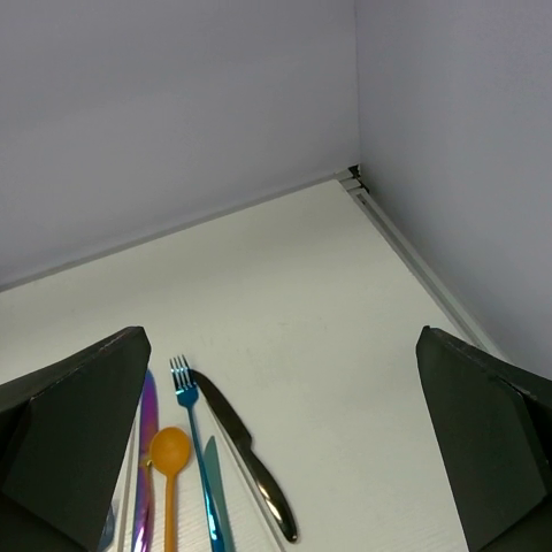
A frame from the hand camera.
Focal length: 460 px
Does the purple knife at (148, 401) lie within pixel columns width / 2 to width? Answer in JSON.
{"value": "no"}

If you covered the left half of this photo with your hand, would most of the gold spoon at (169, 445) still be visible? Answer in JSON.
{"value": "no"}

